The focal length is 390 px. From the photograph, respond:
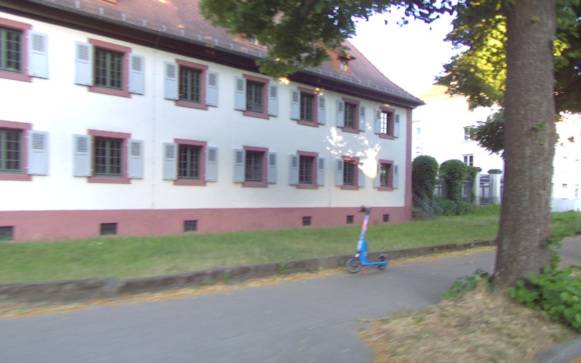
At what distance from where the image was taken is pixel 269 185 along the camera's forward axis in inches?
703

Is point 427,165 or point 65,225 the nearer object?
point 65,225

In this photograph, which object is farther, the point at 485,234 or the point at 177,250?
the point at 485,234

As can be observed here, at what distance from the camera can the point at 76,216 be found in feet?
42.1

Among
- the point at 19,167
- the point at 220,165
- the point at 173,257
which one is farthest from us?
the point at 220,165

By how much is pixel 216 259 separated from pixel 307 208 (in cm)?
1194

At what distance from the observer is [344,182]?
2118 cm

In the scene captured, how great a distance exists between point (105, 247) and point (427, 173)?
21.0 metres

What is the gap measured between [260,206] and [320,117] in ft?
18.1

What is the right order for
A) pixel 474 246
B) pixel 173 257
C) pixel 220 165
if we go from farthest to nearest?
pixel 220 165
pixel 474 246
pixel 173 257

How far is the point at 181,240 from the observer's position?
35.2 ft

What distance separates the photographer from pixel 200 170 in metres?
15.9

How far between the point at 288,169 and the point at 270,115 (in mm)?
2515

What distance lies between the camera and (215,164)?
16058 mm

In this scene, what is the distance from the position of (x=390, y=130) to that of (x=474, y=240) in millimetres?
13202

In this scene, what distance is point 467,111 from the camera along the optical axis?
4005 cm

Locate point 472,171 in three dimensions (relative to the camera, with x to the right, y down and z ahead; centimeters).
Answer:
(1359, -74, 2989)

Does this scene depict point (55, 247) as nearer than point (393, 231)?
Yes

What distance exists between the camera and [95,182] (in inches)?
522

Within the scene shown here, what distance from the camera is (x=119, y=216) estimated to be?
44.8 feet

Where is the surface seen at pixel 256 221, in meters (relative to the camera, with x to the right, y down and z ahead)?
(-1.53, 1.70, 17.25)

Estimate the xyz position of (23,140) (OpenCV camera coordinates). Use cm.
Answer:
(-832, -122, 1204)

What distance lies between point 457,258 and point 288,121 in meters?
11.1
